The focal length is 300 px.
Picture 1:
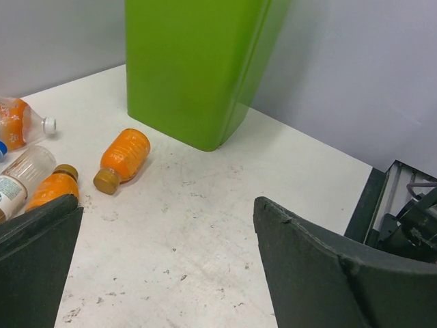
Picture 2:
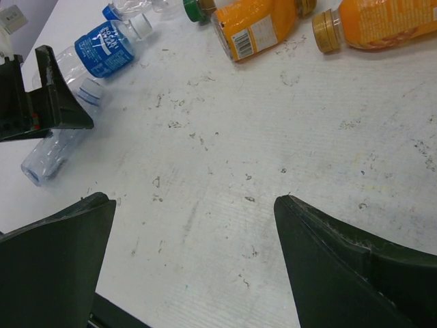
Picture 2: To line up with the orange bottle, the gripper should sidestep right.
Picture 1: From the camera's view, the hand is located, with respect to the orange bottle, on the right.
